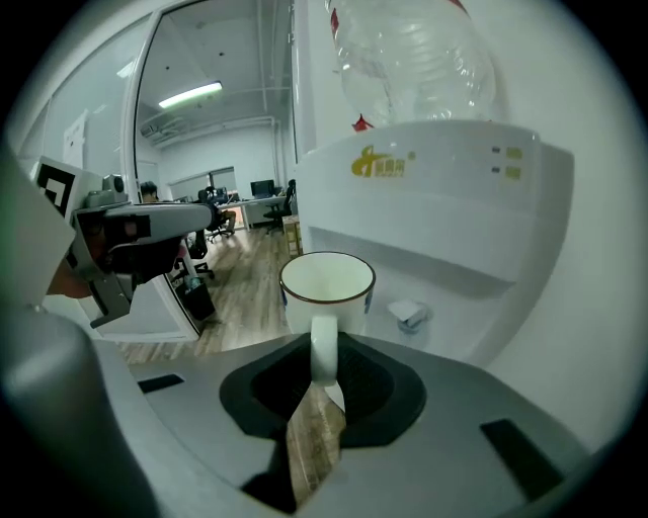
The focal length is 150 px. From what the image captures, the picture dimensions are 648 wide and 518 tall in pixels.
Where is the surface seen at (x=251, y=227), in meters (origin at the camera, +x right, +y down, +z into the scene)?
(-2.030, -0.851, 3.913)

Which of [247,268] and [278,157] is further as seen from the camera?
[278,157]

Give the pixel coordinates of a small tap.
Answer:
(407,315)

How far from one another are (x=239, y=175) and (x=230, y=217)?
1.193m

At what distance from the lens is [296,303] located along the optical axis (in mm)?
105

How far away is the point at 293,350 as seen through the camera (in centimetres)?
7.8

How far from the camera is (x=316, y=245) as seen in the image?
0.247m

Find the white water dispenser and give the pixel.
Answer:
[435,193]

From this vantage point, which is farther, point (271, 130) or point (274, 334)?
point (271, 130)

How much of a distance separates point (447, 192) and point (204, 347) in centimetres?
128.2

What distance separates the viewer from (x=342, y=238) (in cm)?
20.3

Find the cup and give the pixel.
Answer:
(326,288)

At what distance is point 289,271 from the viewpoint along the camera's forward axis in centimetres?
12.6

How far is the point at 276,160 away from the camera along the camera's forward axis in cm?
354.2

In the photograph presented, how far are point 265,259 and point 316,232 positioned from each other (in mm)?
1947

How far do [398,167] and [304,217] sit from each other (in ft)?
0.529

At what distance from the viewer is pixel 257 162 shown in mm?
3445

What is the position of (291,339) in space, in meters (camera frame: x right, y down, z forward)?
(-0.023, 0.054, 0.092)

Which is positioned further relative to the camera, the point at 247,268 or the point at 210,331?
the point at 247,268

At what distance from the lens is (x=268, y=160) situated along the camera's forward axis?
3502 millimetres
